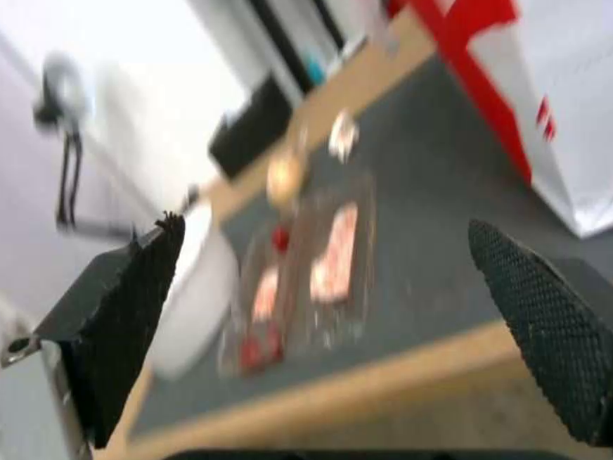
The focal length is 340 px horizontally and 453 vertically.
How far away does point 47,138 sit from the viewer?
1.082 meters

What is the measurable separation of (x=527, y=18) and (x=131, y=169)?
118.9 cm

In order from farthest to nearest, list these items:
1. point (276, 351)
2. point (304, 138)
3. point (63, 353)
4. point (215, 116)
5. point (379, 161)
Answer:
1. point (215, 116)
2. point (304, 138)
3. point (379, 161)
4. point (276, 351)
5. point (63, 353)

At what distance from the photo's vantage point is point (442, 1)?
0.221 m

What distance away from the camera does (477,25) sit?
0.699 feet

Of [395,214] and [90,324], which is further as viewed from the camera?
[395,214]

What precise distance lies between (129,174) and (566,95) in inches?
47.88

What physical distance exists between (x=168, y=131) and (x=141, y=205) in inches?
10.26

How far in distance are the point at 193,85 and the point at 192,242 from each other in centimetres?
45.0

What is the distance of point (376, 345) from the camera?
32.9cm

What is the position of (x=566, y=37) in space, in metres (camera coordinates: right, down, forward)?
(0.145, -0.080, 0.191)

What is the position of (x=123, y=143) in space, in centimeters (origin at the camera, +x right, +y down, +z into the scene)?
(-59.4, -21.1, 108.5)

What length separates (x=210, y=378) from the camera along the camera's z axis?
1.616 ft

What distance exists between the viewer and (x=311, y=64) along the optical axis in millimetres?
1120

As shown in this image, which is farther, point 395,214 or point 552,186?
point 395,214

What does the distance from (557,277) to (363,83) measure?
0.649 meters

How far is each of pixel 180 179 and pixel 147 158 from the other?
4.42 inches

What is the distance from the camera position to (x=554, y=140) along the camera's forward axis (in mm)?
222

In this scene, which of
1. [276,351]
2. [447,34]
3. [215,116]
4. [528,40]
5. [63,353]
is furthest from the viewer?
[215,116]

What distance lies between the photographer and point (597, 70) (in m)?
0.195

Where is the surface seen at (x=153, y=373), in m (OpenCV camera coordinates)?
(-0.283, 0.199, 0.623)

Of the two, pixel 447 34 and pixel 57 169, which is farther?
pixel 57 169

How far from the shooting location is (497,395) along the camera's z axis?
273 millimetres
